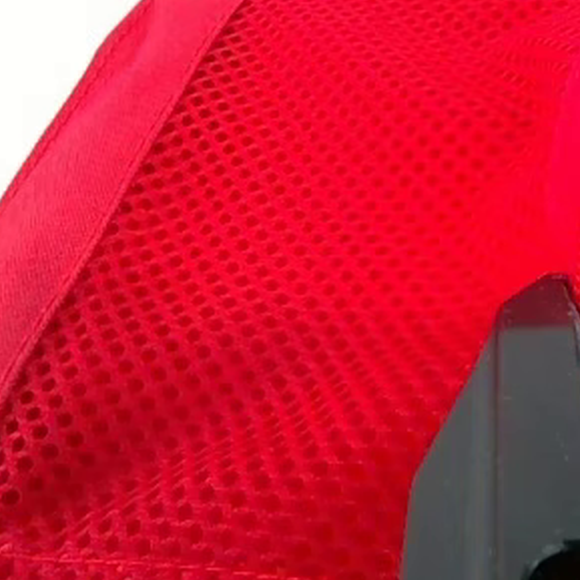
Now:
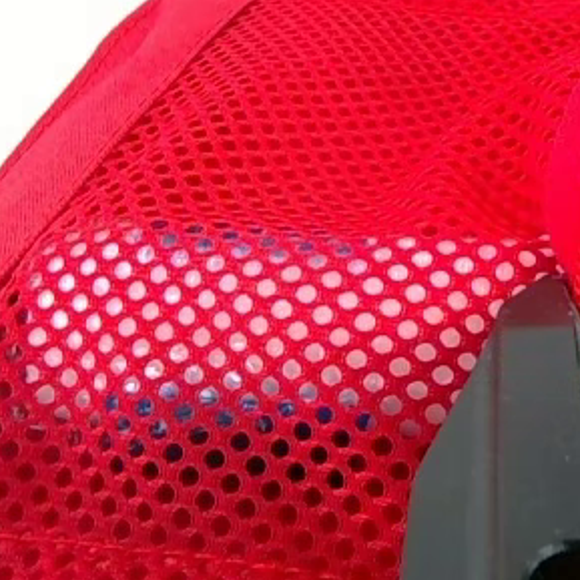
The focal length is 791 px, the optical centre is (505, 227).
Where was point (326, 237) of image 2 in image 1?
moved
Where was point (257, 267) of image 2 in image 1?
moved
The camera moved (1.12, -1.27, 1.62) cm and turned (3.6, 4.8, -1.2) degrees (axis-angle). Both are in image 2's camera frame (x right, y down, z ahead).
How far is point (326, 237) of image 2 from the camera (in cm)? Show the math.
In image 1: it moved, so can't triangulate
Depth by eye ≈ 11.7 cm
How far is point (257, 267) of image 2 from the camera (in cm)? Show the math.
In image 1: it moved, so can't triangulate
Depth by eye ≈ 11.1 cm
